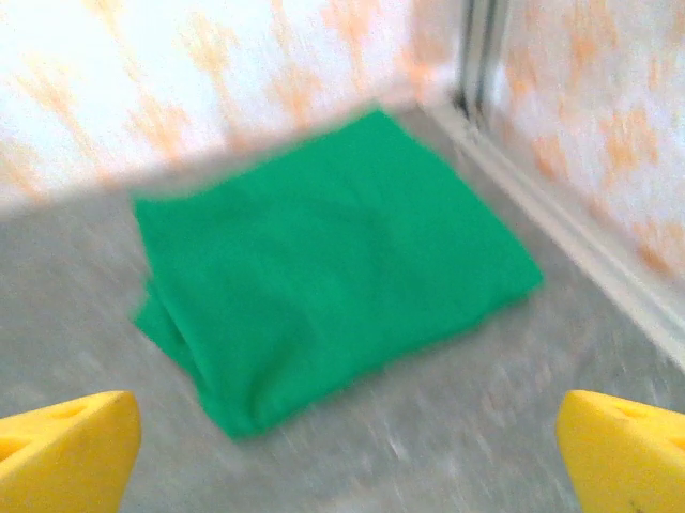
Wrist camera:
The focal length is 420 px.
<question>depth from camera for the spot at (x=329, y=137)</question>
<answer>around 0.364 meters</answer>
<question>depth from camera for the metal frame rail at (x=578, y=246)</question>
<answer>around 0.311 meters</answer>
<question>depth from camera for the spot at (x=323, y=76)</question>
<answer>around 0.438 meters</answer>
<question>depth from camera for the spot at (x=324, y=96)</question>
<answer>around 0.454 meters</answer>
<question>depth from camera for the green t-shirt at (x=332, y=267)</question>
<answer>around 0.269 meters</answer>
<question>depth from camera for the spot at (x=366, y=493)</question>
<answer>around 0.208 meters</answer>
